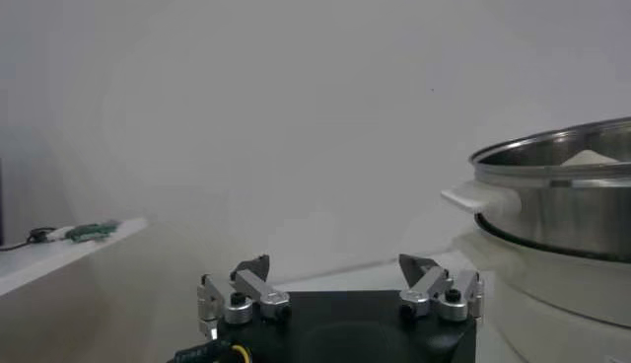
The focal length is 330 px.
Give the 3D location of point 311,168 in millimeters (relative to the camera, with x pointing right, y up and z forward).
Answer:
(-9, 37, 653)

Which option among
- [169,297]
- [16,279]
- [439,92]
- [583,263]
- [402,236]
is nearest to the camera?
[583,263]

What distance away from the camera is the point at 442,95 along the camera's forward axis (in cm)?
61.6

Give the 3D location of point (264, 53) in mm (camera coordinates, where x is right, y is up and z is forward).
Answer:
(-97, 253, 617)

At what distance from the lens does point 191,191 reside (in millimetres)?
674

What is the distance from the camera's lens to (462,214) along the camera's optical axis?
0.655 m

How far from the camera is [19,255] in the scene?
0.458 m

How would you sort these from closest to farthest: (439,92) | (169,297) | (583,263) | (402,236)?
(583,263)
(439,92)
(402,236)
(169,297)

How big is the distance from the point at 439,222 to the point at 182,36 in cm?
62.1

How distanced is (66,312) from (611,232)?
972 millimetres

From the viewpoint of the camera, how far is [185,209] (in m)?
0.682

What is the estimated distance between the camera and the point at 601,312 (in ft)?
0.832

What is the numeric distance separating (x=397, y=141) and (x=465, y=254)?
34.0 cm

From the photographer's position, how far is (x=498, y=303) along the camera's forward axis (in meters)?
0.373

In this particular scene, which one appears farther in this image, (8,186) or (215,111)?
(8,186)

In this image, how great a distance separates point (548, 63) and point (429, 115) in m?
0.233

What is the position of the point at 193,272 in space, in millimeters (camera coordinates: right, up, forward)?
(-266, -187, 709)

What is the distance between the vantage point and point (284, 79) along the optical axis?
62.4 cm

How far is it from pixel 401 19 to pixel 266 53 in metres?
0.259

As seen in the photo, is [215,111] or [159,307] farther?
[159,307]

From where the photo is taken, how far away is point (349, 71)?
2.022ft

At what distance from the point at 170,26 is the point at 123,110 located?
0.191 meters

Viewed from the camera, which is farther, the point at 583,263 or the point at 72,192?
the point at 72,192
